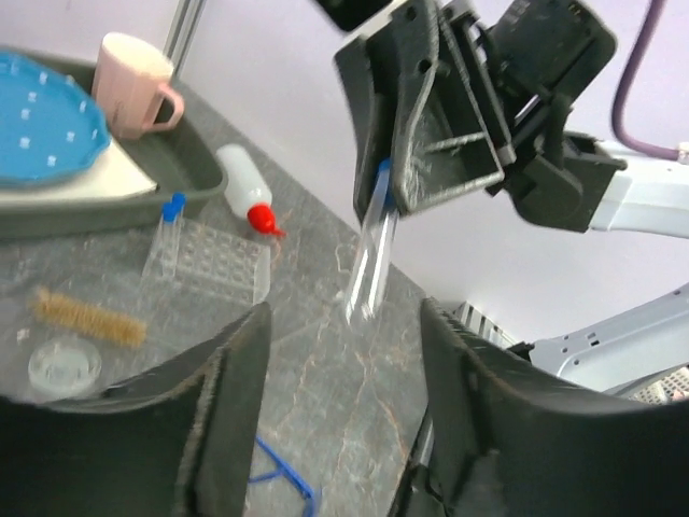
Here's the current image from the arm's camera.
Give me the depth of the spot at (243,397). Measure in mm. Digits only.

109

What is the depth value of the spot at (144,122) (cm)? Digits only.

55.3

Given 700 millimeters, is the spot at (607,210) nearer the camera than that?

Yes

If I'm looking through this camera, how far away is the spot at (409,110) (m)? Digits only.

0.182

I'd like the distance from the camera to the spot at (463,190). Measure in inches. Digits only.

7.4

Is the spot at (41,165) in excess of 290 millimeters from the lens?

Yes

